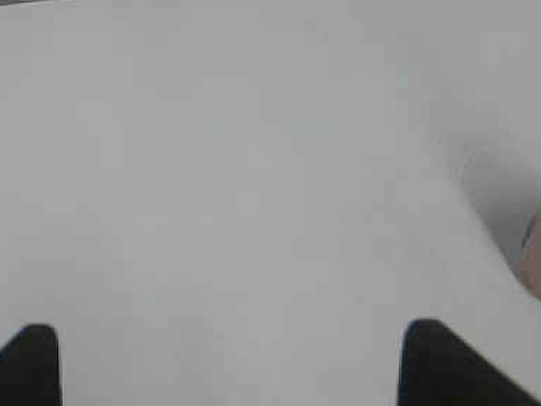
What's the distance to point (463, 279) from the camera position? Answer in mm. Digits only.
446
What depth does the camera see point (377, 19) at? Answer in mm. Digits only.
641
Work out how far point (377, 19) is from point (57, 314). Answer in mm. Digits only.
394
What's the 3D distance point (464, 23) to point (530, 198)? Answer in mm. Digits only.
212
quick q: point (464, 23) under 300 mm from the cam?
No.
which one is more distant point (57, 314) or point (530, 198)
point (530, 198)
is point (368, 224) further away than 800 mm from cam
No.
